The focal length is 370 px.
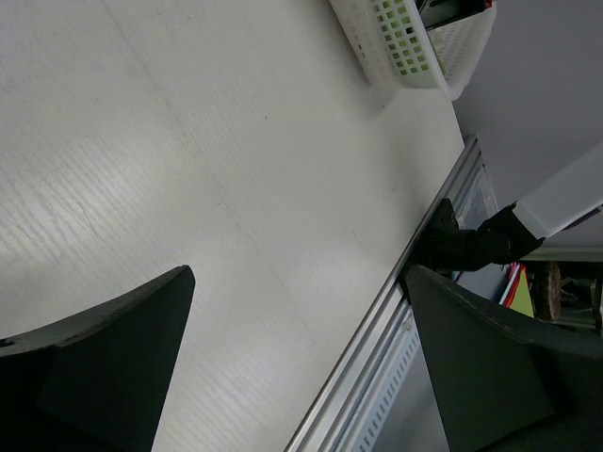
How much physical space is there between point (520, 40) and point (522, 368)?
27.29 inches

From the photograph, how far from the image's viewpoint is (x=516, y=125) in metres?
0.676

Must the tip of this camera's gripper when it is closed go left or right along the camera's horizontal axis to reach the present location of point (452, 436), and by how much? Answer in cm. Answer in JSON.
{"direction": "right", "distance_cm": 4.5}

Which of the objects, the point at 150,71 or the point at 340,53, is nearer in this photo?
the point at 150,71

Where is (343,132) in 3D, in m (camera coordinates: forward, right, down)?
(0.429, 0.046, -0.115)

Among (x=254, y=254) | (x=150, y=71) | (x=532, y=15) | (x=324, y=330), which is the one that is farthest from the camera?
(x=532, y=15)

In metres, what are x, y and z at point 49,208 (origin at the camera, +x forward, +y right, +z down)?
(0.219, -0.153, -0.014)

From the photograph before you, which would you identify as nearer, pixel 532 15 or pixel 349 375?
pixel 349 375

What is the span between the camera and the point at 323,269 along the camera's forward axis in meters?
0.396

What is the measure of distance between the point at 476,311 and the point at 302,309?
11.26 inches

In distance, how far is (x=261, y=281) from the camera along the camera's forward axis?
33.5cm

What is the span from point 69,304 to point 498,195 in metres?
0.798

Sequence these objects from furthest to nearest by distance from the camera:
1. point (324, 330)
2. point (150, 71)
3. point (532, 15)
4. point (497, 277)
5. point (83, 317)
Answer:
point (497, 277) → point (532, 15) → point (324, 330) → point (150, 71) → point (83, 317)

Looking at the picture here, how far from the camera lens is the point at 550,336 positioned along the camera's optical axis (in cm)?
7.8

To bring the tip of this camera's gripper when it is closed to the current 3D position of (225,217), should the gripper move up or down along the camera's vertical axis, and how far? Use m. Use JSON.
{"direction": "up", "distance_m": 0.029}

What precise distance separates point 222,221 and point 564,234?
2.637 ft

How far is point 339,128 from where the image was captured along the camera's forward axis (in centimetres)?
42.3

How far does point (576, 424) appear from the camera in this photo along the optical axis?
0.061 meters

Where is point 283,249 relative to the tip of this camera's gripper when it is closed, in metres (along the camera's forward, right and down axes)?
(0.206, -0.018, -0.001)

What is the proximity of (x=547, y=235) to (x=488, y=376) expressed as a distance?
16.81 inches

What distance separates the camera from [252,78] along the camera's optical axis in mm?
333

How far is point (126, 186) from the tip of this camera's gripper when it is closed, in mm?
165

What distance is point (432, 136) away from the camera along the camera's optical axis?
0.603 meters

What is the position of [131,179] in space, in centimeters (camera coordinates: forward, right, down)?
(25.4, -11.9, -3.6)

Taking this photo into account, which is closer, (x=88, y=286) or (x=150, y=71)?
(x=88, y=286)

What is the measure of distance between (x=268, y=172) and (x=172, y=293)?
0.230 metres

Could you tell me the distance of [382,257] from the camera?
0.482 m
